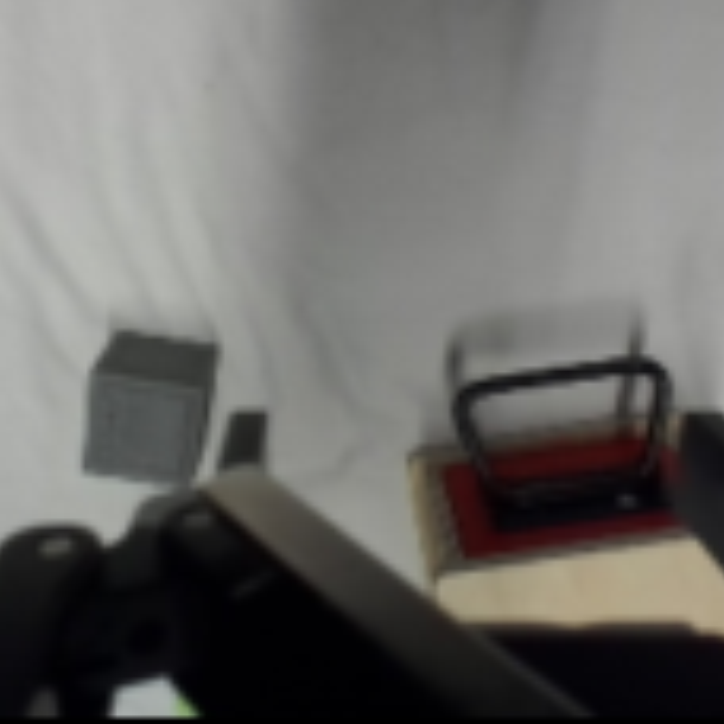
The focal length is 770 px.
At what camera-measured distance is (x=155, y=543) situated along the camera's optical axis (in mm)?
108

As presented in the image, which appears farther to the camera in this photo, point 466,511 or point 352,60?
point 466,511

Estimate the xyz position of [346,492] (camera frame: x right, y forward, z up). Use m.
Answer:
(-0.010, 0.454, -0.076)

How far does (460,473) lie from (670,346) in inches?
5.27

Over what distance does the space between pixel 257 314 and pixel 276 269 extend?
0.027 meters

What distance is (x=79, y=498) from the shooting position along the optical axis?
0.448m

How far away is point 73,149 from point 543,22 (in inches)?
9.24

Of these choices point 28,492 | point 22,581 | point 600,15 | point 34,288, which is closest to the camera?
point 22,581

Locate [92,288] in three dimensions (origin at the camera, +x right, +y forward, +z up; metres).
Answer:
(-0.143, 0.399, 0.039)

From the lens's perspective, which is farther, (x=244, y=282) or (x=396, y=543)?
(x=396, y=543)

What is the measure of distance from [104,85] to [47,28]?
0.036 m

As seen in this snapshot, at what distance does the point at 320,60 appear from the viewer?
36.0cm

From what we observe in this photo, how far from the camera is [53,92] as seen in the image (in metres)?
0.359

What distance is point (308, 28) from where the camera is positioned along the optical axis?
354 millimetres

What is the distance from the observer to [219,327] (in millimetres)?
411

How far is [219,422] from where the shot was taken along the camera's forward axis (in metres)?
0.432

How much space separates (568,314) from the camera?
1.371 feet

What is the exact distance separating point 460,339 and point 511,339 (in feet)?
0.090

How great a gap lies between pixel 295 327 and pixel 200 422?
0.074 metres

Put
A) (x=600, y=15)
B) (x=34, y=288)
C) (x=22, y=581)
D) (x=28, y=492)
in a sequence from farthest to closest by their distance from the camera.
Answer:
(x=28, y=492) → (x=34, y=288) → (x=600, y=15) → (x=22, y=581)

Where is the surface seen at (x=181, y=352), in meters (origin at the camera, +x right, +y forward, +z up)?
(-0.095, 0.399, 0.005)

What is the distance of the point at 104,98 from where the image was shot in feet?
1.184

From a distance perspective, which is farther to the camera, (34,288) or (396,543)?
(396,543)
